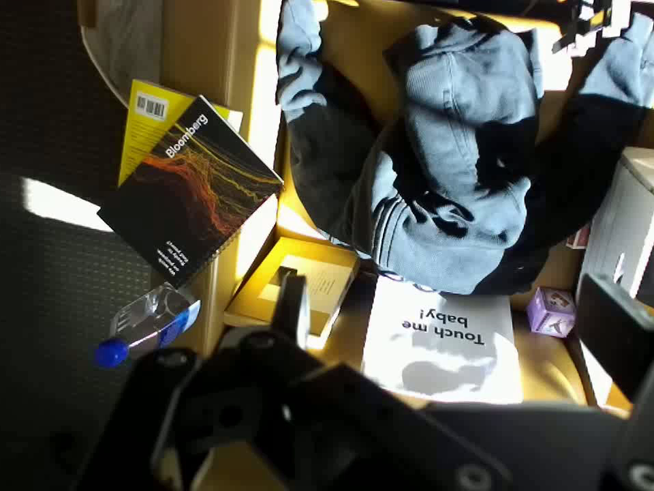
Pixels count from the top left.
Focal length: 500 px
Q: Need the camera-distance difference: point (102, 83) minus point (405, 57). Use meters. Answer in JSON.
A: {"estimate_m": 0.69}
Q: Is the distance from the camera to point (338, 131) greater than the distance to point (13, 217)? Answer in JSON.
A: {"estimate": false}
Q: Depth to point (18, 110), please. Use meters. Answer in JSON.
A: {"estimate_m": 1.50}
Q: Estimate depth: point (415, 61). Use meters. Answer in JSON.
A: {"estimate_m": 0.71}
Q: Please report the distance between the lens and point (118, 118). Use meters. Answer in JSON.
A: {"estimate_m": 1.44}
